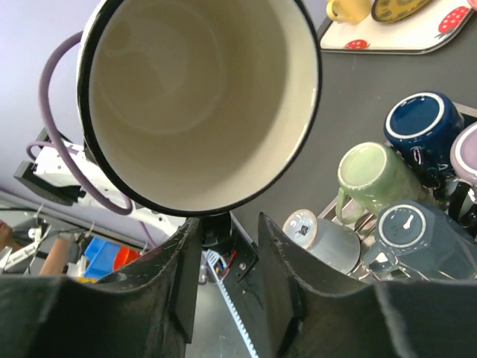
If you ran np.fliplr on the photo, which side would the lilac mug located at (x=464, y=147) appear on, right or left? left
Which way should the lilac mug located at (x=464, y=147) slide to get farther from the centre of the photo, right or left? right
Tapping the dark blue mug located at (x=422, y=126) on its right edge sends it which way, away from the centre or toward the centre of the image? toward the centre
